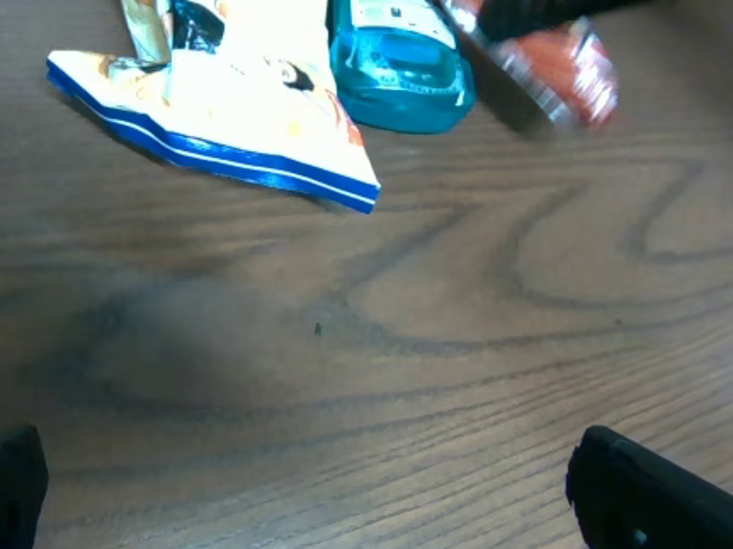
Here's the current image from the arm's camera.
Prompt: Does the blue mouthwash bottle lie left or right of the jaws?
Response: right

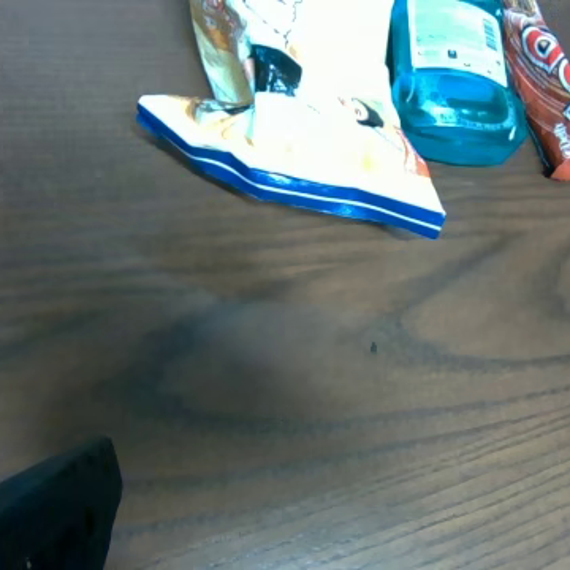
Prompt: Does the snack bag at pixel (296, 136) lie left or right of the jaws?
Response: left

